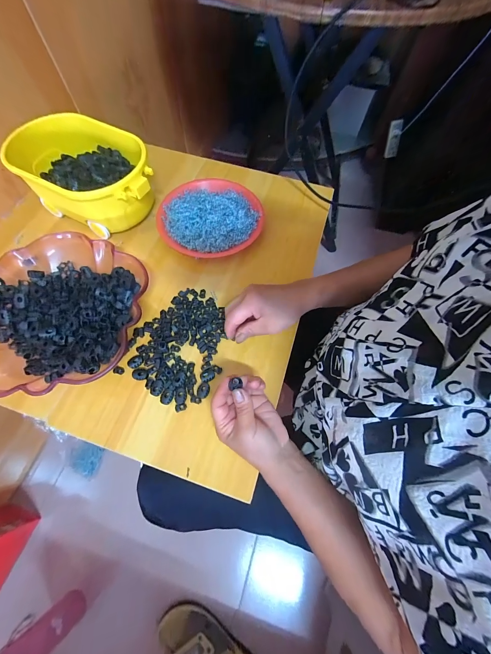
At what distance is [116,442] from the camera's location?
1.110 feet

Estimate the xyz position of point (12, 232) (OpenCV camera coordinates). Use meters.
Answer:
(-0.452, -0.183, 0.494)

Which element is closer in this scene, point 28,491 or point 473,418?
point 473,418

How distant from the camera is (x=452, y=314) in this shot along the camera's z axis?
0.641 feet

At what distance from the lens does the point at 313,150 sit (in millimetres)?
1280

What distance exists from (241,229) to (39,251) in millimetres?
352

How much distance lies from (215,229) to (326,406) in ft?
1.172

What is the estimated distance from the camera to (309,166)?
132.8 cm

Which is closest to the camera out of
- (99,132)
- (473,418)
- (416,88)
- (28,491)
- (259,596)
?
(473,418)

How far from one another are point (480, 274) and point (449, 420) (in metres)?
0.113

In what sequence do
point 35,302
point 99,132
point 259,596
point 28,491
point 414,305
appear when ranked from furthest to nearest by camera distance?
point 28,491 → point 259,596 → point 99,132 → point 35,302 → point 414,305

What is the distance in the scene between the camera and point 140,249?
478mm

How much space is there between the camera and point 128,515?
2.420 ft

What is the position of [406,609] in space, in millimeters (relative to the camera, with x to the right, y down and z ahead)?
(121, 213, 191)

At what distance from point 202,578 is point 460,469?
2.634 feet

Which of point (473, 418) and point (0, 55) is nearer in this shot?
point (473, 418)

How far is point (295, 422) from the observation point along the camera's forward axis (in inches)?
14.32

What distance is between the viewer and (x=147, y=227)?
1.642ft

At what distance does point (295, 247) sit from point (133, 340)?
345 millimetres

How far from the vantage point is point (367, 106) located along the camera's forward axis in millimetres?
1217

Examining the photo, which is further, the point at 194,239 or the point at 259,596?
the point at 259,596

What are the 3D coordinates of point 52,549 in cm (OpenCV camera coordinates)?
(-51.4, 59.3, 67.6)

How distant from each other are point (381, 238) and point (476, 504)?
1141 mm
